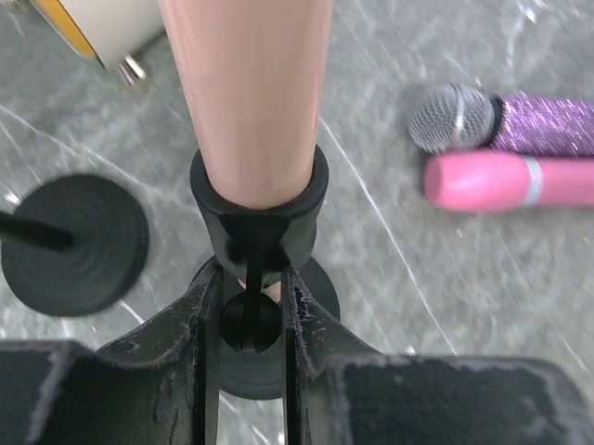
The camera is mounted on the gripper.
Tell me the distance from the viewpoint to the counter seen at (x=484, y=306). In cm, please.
around 30.5 cm
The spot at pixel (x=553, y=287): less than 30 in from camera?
yes
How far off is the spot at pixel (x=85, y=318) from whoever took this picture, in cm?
around 29.5 cm
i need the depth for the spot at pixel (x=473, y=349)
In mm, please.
around 300 mm
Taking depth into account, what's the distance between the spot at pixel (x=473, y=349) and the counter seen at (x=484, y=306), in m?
around 0.032 m
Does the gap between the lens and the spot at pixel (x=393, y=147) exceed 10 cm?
yes
